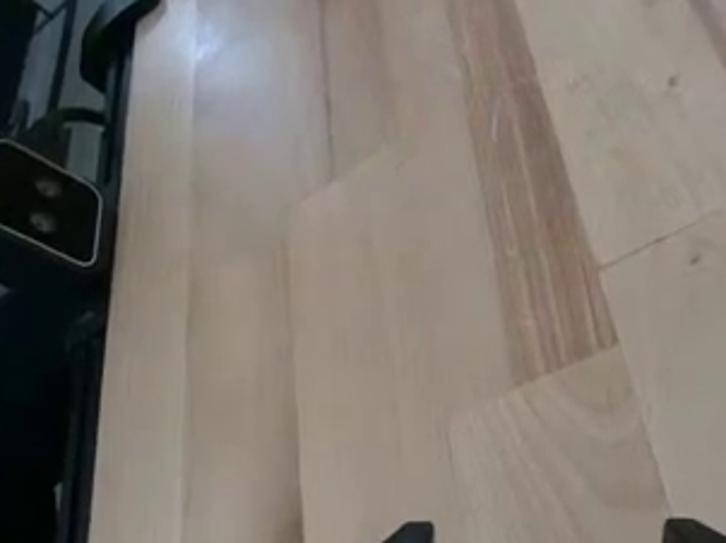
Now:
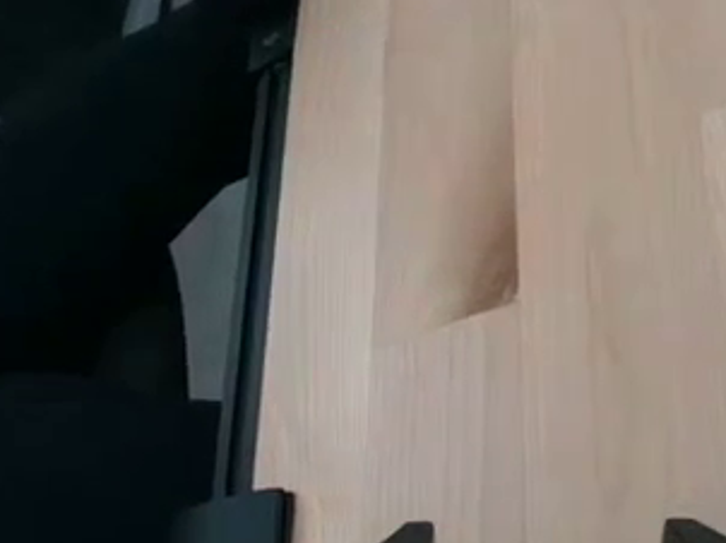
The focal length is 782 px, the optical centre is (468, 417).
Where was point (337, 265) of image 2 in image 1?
out of view
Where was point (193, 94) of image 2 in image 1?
[15, 369]
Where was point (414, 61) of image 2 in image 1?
[214, 349]
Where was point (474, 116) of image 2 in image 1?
[266, 407]
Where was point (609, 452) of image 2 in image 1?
out of view
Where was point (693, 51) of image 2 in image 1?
[441, 358]
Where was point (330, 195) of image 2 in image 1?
[141, 479]
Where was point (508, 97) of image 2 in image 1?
[293, 390]
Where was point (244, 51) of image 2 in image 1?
[62, 328]
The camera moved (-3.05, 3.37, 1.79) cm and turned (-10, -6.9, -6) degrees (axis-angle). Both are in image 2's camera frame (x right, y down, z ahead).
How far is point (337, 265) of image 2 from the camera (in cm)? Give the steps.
In image 1: out of view, so can't triangulate
Depth by eye: about 22.6 cm
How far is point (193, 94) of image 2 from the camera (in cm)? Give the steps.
In image 1: (15, 369)
Lens distortion: small
Corrected for the turn = (15, 369) rotated by (10, 6.9, 6) degrees = (136, 195)
Shift in y = 195 - 94 = 101 px
Pixels from centre = 195 - 417 = -222 px
Depth = (focal length * move down - pixels from centre * move ahead) / shift = (782 * 3.37 - (-222) * 1.79) / 101 = (2635.34 - (-397.38)) / 101 = 3032.72 / 101 = 30.0 cm
